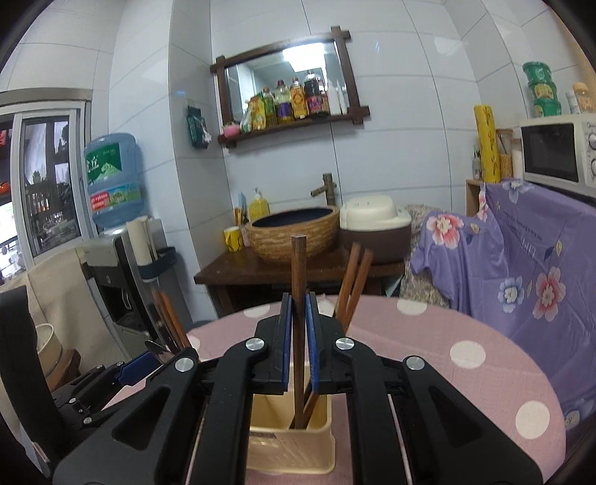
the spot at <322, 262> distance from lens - 799 millimetres
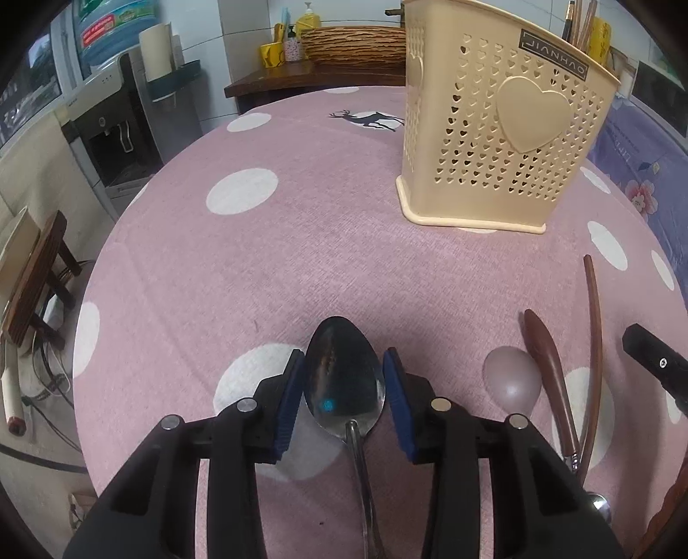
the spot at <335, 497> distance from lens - 92 millimetres
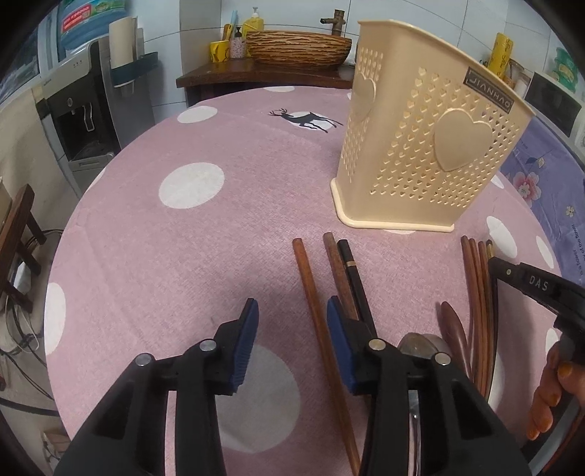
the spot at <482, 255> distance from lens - 173 millimetres
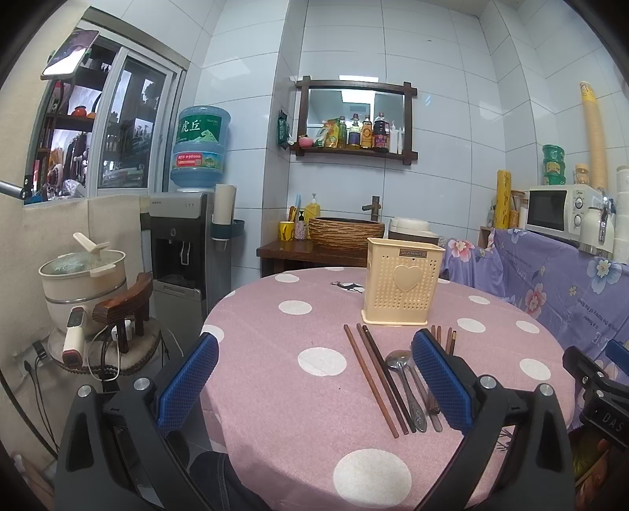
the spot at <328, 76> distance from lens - 1254 millimetres
